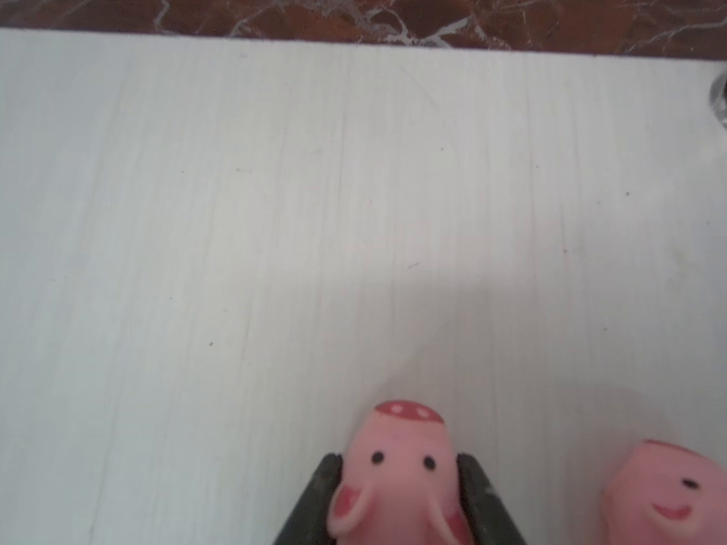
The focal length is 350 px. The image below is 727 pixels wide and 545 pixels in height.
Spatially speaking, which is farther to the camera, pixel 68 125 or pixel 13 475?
pixel 68 125

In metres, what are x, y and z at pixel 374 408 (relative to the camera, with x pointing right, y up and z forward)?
(0.003, -0.034, 0.096)

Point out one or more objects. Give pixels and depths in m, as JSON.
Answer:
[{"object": "white shelf", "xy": [229, 195], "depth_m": 0.127}, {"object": "pale-pink piglet", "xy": [402, 497], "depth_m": 0.076}]

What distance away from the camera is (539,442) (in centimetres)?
10.0

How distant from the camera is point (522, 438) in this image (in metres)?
0.101

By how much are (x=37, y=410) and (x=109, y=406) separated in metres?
0.021

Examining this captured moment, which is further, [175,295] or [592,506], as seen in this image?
[175,295]

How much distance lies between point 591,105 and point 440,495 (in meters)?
0.134

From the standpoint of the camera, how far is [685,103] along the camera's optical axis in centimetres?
12.4

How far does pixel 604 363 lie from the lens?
0.104 metres

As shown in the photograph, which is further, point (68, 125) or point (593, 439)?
point (68, 125)

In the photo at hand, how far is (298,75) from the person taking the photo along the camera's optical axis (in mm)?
137

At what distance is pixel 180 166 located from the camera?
0.131 metres

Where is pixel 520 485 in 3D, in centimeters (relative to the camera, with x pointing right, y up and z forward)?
(4.5, -5.6, 9.8)

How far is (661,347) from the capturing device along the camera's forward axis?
104 millimetres

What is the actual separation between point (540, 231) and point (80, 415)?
0.151m

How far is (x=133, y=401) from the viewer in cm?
11.2

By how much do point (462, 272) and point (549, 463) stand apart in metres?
0.057
